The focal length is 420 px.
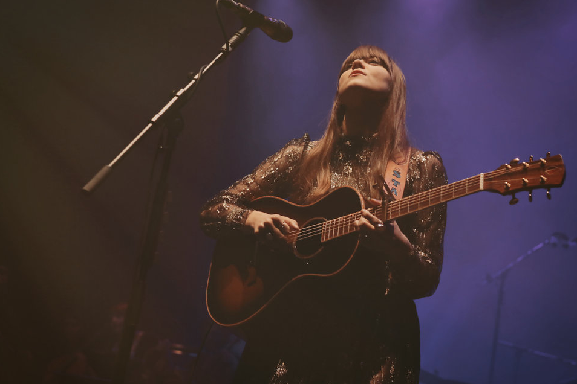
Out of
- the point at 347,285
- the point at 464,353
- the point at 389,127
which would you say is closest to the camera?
the point at 347,285

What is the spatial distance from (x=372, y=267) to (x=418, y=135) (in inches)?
227

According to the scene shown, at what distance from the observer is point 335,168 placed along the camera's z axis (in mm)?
2447

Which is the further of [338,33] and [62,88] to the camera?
[338,33]

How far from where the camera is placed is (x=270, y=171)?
8.67 feet

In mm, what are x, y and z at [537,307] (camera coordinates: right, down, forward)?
(5088, 2362, 8540)

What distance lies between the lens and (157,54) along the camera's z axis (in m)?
6.09

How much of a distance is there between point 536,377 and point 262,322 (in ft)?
28.1

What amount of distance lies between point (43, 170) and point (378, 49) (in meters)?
5.28

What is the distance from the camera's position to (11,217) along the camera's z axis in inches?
234

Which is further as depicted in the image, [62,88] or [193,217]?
[193,217]

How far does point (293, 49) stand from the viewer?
7050mm

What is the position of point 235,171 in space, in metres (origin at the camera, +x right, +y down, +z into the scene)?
(-0.95, -0.36, 7.51)

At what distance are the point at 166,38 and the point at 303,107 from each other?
8.03 ft

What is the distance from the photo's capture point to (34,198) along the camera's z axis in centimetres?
605

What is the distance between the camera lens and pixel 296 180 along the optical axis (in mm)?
2559

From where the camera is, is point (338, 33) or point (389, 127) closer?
point (389, 127)

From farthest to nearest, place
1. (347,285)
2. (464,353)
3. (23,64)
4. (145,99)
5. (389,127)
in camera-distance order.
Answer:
1. (464,353)
2. (145,99)
3. (23,64)
4. (389,127)
5. (347,285)

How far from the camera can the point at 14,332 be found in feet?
19.5

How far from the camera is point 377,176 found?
213 cm

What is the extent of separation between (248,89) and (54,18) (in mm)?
2874

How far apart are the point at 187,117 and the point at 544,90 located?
5.70 metres

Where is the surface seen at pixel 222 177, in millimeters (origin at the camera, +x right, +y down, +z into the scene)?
(-1180, -253, 7487)
